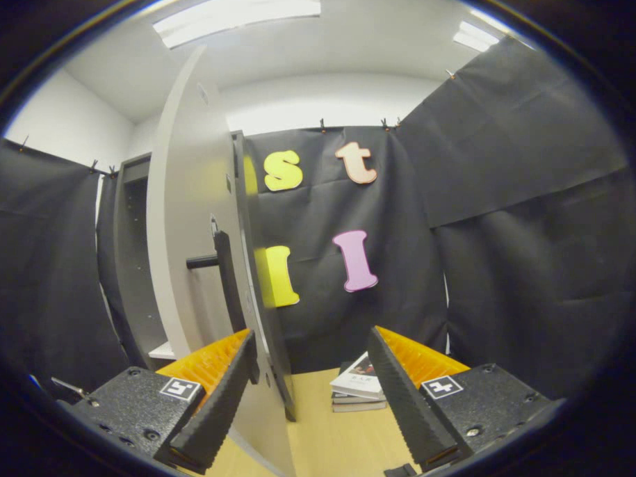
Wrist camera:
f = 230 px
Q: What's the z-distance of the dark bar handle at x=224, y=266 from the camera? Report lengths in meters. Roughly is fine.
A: ~0.14 meters
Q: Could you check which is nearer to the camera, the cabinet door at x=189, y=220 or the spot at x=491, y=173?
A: the cabinet door at x=189, y=220
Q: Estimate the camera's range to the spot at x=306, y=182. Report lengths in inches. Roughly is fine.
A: ~41 inches
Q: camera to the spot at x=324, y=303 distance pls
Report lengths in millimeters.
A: ~918 millimeters
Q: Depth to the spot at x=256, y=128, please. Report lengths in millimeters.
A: ~1105 millimeters
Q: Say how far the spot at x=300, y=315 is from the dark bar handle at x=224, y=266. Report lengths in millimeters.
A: ~837 millimeters
